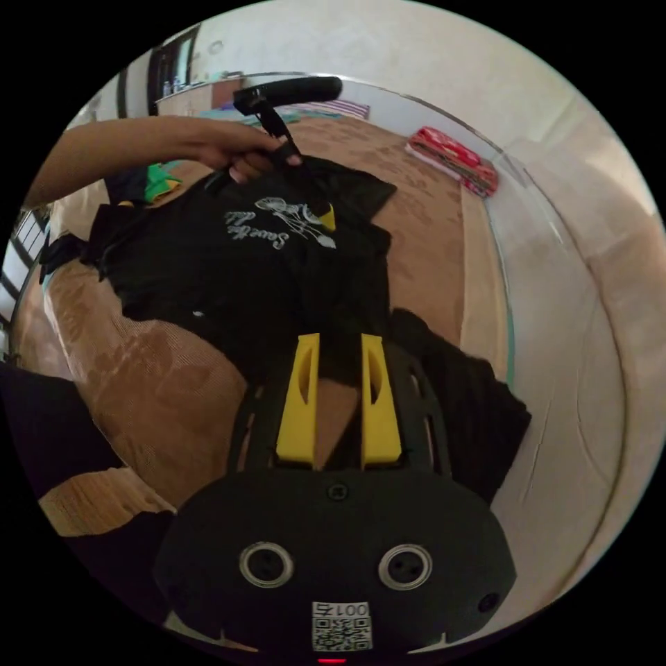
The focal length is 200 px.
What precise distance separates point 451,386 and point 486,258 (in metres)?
0.63

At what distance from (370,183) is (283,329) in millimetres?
626

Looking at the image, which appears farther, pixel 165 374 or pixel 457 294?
pixel 457 294

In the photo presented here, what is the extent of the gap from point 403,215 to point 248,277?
1.731ft

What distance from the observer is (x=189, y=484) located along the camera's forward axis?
21.2 cm

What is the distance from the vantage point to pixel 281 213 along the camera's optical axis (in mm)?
436

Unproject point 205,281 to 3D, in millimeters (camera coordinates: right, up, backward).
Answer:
(-262, 121, -337)

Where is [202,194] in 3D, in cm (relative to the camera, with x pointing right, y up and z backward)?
(-40.6, 44.4, -41.6)

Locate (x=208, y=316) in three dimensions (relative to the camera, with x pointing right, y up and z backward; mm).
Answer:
(-233, 45, -317)

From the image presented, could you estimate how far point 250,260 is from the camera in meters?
0.37

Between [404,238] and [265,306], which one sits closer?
[265,306]

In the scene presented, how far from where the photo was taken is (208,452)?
243 mm

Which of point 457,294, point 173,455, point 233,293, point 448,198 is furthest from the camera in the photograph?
point 448,198

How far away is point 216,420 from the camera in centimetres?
26.4

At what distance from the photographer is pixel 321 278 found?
39.3 centimetres

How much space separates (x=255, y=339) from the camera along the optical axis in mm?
323

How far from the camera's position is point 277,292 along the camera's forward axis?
1.187ft

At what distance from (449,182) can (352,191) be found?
36.21 inches

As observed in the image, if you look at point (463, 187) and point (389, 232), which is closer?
point (389, 232)

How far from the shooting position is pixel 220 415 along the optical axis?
0.883 feet

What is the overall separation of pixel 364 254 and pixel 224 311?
0.33 m

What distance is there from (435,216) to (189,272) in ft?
2.69

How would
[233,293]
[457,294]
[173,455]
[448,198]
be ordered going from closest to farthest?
[173,455]
[233,293]
[457,294]
[448,198]
